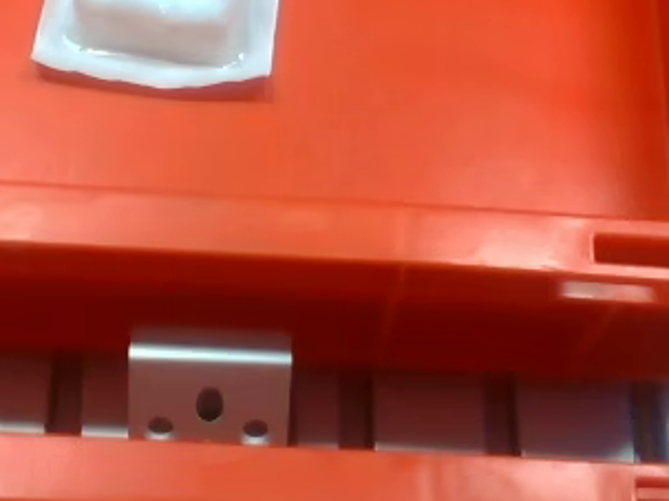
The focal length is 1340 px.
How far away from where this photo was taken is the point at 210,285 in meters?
0.32

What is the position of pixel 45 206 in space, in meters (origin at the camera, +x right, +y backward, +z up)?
(-0.066, -0.303, 0.010)

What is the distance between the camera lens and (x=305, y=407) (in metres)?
0.37

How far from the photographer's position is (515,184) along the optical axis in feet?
1.32

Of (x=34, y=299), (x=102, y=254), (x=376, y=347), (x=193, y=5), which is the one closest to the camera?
(x=102, y=254)

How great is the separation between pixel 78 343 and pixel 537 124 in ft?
0.50

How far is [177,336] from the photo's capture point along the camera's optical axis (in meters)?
0.34

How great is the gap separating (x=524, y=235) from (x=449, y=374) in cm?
7.8

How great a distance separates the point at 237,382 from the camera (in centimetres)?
33.4

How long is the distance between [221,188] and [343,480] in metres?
0.13

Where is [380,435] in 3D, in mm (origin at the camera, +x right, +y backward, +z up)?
(12, -370, -50)

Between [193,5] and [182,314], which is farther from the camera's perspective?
[193,5]

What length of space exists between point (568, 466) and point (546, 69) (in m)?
0.17

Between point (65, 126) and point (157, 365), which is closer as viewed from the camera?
point (157, 365)

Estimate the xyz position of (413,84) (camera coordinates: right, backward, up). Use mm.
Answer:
(24, -411, 51)

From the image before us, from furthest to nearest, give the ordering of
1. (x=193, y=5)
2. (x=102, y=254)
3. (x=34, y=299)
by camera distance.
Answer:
(x=193, y=5) > (x=34, y=299) > (x=102, y=254)

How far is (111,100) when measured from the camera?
1.310 feet

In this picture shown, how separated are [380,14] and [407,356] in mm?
118

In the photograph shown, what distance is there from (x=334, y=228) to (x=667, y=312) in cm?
8.4

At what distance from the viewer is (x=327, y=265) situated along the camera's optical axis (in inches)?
12.11

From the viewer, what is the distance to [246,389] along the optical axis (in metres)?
0.34

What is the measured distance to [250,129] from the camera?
400 millimetres
